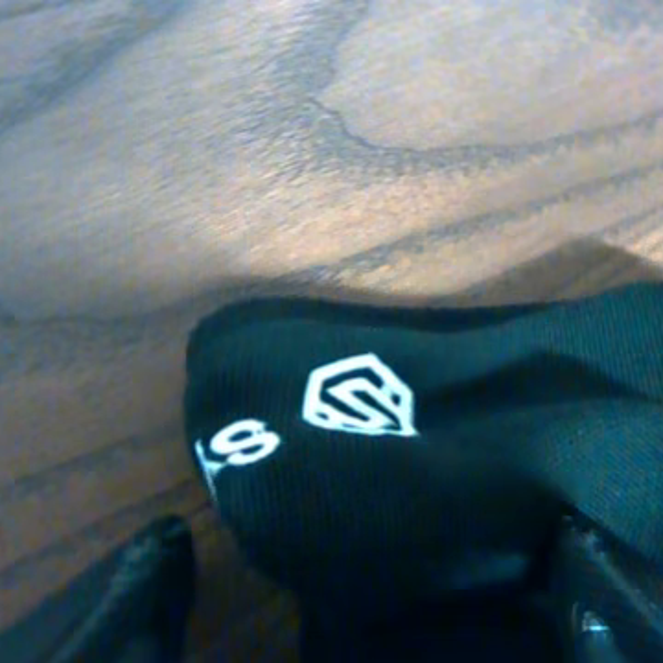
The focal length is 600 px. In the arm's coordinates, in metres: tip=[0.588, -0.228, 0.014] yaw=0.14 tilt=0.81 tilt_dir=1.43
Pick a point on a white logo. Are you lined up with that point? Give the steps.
White logo: at (358, 398)
Spot straight below the gripper: (366, 544)
Gap right in the image ≈ -0.004 m
Gap up in the image ≈ 0.022 m
Image right, in the arm's axes = (cos(yaw), sin(yaw)) = (cos(0.14), sin(0.14)) = (0.990, 0.140)
Image up, in the arm's axes = (-sin(yaw), cos(yaw)) = (-0.140, 0.990)
Move = gap right × image right + gap up × image up = -0.004 × (0.990, 0.140) + 0.022 × (-0.140, 0.990) = (-0.007, 0.021) m
Target = tip + move = (0.588, -0.228) + (-0.007, 0.021) = (0.581, -0.207) m
Length of the move = √((-0.007)² + 0.021²) = 0.022 m
Lined up (within 0.02 m)? 0.022 ≥ 0.02, so no
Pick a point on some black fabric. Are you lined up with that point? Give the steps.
Black fabric: at (652, 406)
Spot straight below the gripper: (366, 544)
Gap right in the image ≈ 0.042 m
Gap up in the image ≈ 0.021 m
Image right, in the arm's axes = (cos(yaw), sin(yaw)) = (cos(0.14), sin(0.14)) = (0.990, 0.140)
Image up, in the arm's axes = (-sin(yaw), cos(yaw)) = (-0.140, 0.990)
Move = gap right × image right + gap up × image up = 0.042 × (0.990, 0.140) + 0.021 × (-0.140, 0.990) = (0.039, 0.027) m
Target = tip + move = (0.588, -0.228) + (0.039, 0.027) = (0.627, -0.201) m
Length of the move = √(0.039² + 0.027²) = 0.047 m
Lined up (within 0.02 m)? 0.047 ≥ 0.02, so no
